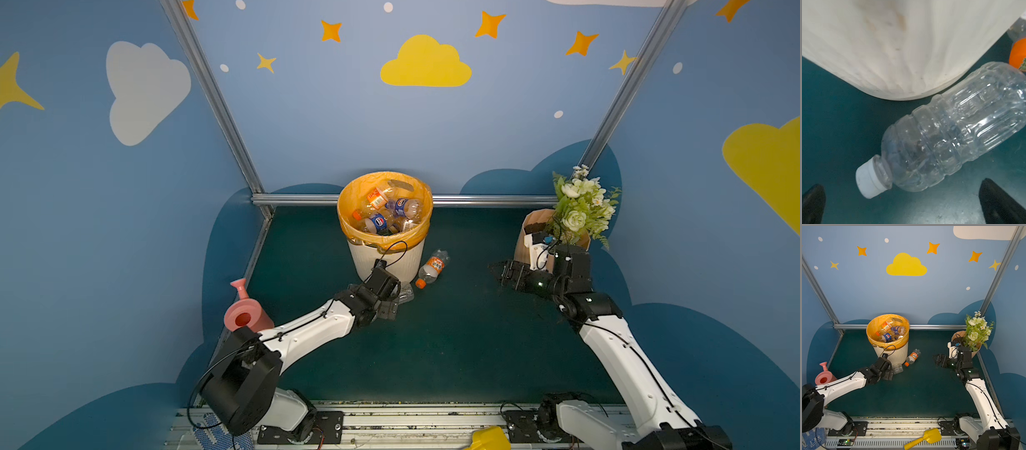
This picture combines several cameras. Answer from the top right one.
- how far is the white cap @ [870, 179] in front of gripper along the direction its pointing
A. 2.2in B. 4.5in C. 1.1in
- C
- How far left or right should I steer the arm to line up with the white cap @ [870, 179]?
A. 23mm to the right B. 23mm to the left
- B
